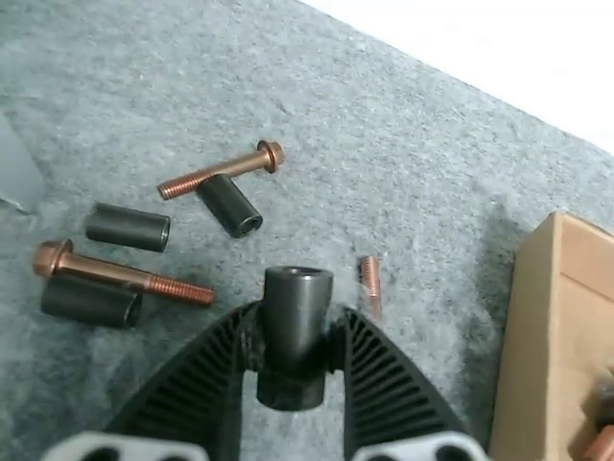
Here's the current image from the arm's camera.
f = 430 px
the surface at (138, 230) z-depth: 20 cm
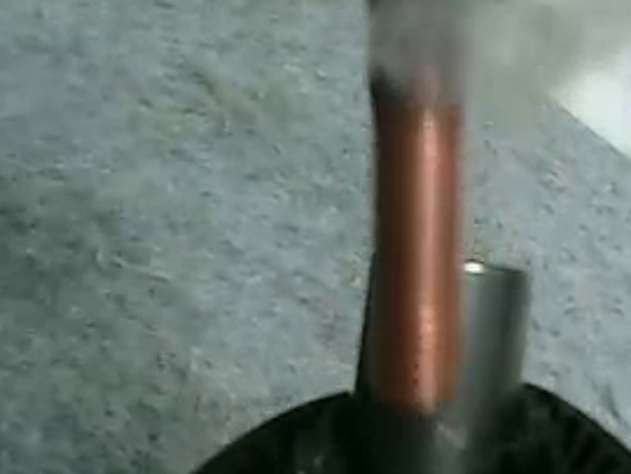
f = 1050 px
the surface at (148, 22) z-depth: 42 cm
